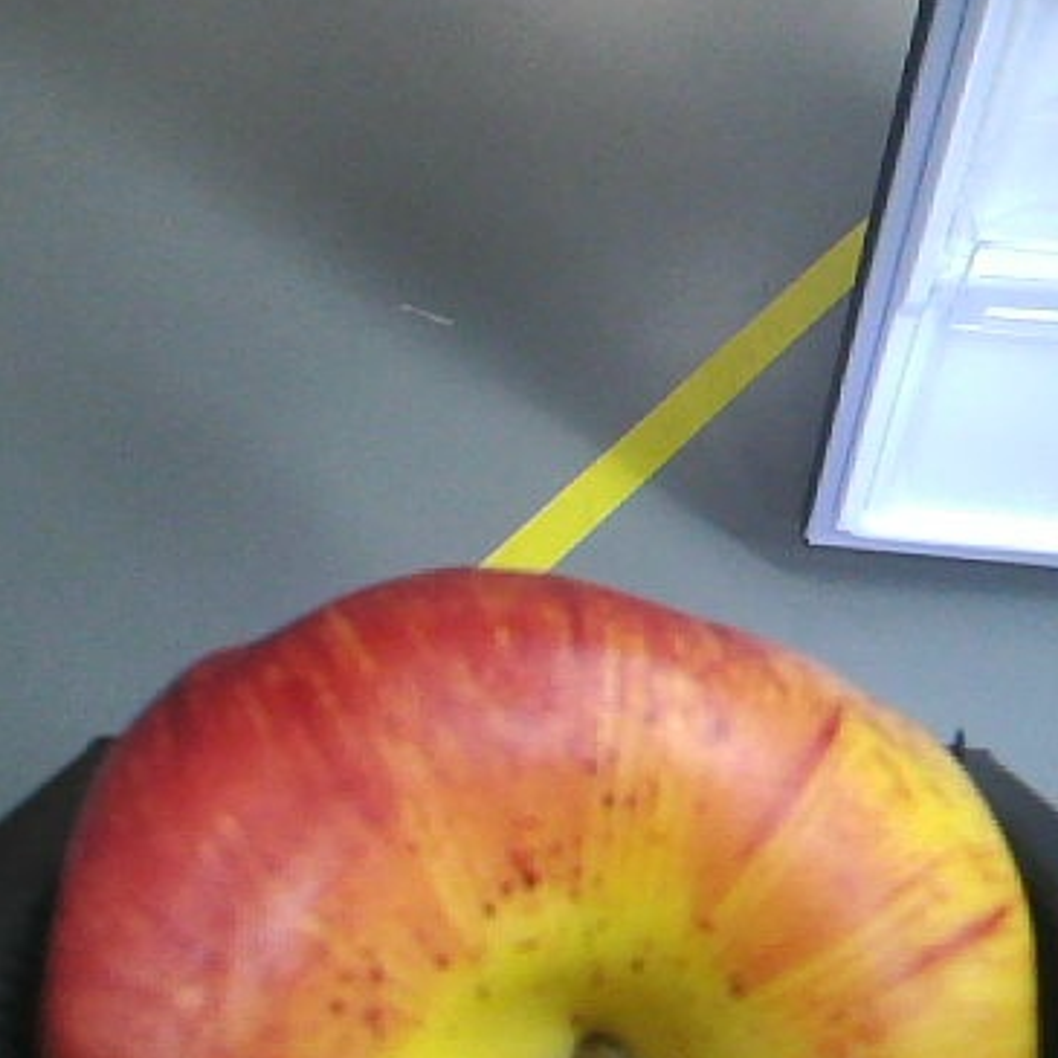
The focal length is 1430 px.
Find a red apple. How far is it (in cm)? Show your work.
Position in the image: (502, 897)
Opposite edges: (59, 900), (1021, 900)
Span in pixels = 1021 - 59 = 962 px
Real span ≈ 6.2 cm
Distance from the camera = focal length × real span / span in pixels = 1430 × 6.2 / 962 = 9.2 cm
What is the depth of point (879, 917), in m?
0.091
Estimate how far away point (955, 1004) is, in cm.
9.0
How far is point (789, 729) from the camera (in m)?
0.096
